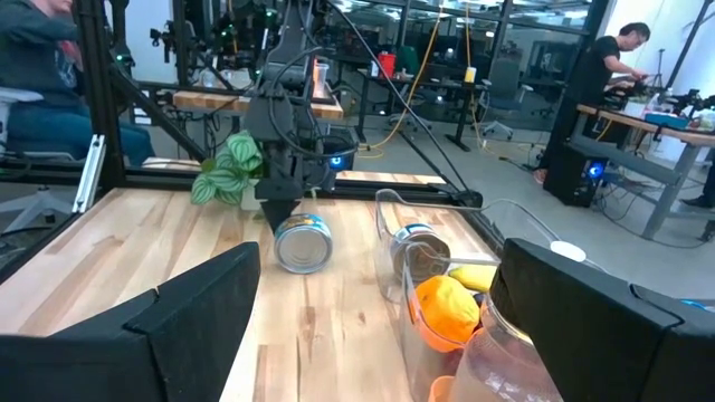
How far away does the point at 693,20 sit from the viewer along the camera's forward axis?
133.93 inches

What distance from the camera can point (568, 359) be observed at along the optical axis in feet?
0.265

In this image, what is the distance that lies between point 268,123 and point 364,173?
518 millimetres

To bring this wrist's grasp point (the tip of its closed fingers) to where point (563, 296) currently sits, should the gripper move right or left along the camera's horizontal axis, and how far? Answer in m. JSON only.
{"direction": "right", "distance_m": 0.036}

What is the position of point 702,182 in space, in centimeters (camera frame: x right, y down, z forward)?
(308.4, -16.4, 319.2)

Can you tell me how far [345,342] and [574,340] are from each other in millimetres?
387

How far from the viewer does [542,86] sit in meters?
4.477

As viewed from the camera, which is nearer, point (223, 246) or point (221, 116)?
point (223, 246)

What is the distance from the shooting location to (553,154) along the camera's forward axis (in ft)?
10.969

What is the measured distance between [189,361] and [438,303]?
34.0 cm

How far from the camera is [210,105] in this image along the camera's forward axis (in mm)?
1653

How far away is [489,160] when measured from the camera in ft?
13.655

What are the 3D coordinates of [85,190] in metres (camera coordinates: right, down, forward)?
(-0.482, -0.019, 0.644)

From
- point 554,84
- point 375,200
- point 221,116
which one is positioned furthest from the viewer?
point 554,84

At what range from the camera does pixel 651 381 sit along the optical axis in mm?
61

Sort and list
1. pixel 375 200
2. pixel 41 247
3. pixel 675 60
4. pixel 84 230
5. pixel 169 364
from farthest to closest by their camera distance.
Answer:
pixel 675 60
pixel 375 200
pixel 84 230
pixel 41 247
pixel 169 364

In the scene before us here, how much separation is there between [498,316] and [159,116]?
27.66 inches

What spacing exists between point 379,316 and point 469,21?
4598mm

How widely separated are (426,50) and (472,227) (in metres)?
4.122

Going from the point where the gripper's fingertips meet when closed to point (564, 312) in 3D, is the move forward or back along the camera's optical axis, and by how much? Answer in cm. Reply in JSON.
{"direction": "back", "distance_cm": 2.8}

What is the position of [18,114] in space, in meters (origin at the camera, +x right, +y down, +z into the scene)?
(-1.219, -0.314, 1.305)

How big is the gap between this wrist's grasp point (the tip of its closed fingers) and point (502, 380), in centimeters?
18.1

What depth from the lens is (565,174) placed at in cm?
315.6

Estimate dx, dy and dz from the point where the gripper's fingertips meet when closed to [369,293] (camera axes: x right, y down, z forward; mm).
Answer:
(11, 114, 416)

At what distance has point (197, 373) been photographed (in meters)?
0.072

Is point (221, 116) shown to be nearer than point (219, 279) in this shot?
No

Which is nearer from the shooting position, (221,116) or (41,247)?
(41,247)
